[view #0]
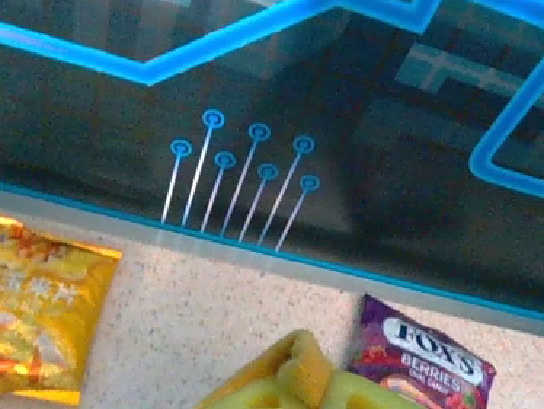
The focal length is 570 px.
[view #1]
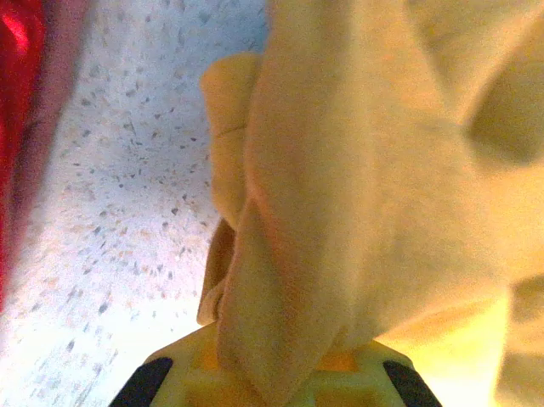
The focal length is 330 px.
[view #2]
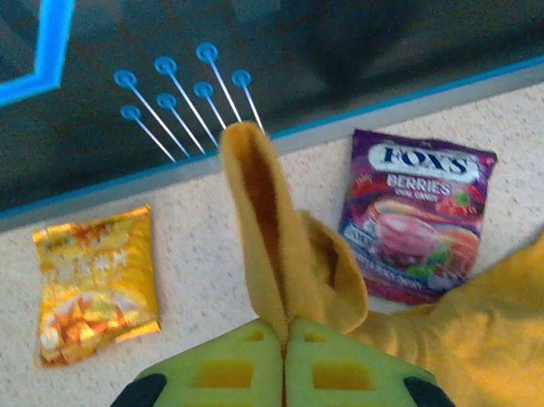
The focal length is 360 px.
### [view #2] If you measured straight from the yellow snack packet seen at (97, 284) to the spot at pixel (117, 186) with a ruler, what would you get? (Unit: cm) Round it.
approx. 13 cm

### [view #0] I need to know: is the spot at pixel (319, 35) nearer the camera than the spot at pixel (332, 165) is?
yes

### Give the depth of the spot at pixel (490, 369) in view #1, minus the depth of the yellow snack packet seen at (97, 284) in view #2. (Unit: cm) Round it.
-21 cm

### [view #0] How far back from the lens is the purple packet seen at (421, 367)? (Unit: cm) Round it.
approx. 46 cm

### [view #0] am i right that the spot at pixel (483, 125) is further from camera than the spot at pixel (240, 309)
no

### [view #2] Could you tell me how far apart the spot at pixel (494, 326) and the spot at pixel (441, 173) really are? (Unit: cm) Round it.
approx. 13 cm

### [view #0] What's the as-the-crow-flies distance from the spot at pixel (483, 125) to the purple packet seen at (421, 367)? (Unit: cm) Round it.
approx. 20 cm

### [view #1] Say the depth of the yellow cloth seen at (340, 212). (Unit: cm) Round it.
approx. 10 cm

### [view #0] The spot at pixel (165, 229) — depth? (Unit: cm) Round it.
approx. 53 cm

